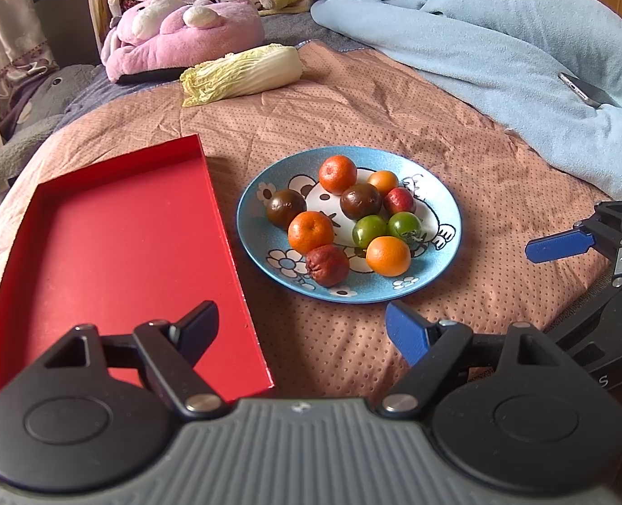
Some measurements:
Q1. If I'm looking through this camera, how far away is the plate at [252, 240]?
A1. Around 28.1cm.

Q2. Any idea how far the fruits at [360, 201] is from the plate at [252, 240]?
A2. Looks like 10.2cm.

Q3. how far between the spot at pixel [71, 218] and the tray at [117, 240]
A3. That's roughly 9.5cm.

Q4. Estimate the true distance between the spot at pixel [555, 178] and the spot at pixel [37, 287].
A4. About 61.1cm apart.

